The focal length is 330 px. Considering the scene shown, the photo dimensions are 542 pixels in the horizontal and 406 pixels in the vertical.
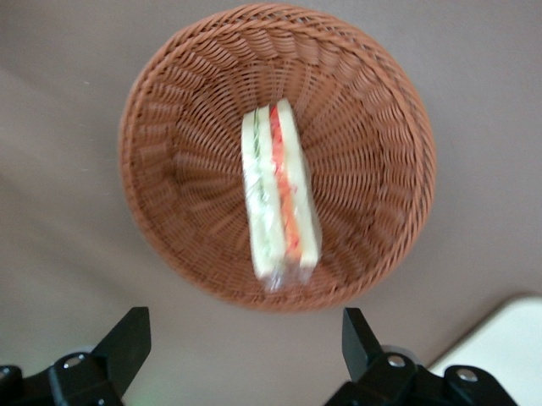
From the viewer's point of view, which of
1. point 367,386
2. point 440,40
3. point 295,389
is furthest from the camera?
point 295,389

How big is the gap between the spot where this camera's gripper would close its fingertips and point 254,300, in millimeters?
209

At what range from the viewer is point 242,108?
12.66 inches

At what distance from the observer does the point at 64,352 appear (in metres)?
0.521

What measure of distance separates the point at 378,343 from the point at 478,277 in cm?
32.1

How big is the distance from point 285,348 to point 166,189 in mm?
271

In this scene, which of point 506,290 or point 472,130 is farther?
point 506,290

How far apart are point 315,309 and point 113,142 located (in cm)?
29.0

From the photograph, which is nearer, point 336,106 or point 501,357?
point 336,106

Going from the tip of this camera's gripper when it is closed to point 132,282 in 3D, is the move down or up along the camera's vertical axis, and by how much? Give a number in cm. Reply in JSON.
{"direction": "down", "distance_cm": 5.1}

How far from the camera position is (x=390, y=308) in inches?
15.85

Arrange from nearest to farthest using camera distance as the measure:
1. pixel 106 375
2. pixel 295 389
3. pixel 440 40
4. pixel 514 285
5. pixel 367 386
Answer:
pixel 367 386
pixel 106 375
pixel 440 40
pixel 514 285
pixel 295 389

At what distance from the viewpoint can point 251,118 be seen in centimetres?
30.4

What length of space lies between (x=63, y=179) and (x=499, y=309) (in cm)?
54.2

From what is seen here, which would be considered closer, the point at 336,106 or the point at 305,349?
the point at 336,106

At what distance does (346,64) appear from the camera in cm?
27.4

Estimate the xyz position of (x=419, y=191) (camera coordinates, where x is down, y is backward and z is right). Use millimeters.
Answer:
(-14, -287, 128)

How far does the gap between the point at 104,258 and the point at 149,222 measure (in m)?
0.141

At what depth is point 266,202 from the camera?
0.269 m

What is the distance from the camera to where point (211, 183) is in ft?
1.174

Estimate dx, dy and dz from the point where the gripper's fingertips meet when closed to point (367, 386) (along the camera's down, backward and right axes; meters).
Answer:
(-0.004, 0.075, 0.038)

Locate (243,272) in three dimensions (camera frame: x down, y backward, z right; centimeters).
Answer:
(7.6, -38.0, -3.5)

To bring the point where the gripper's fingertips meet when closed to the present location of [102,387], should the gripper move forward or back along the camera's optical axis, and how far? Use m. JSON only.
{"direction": "back", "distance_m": 0.077}

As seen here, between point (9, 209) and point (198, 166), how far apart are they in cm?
27.7

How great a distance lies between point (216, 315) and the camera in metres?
0.447

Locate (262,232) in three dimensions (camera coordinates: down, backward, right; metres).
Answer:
(0.020, -0.265, -0.008)

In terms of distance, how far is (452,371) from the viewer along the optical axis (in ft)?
0.320
